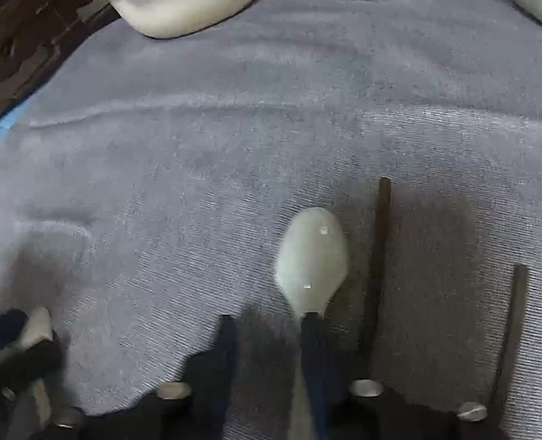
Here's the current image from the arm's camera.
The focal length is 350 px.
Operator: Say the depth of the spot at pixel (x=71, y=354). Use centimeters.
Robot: 14.6
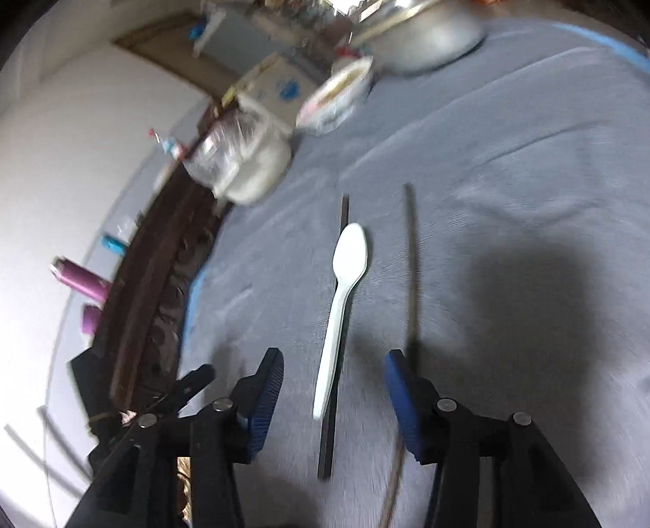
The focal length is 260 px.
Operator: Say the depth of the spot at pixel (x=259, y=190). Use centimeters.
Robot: 45.4
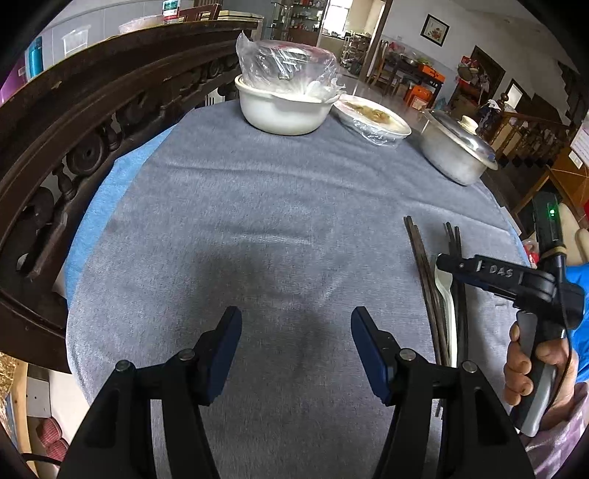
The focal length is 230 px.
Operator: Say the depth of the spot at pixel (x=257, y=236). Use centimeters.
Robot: 22.9
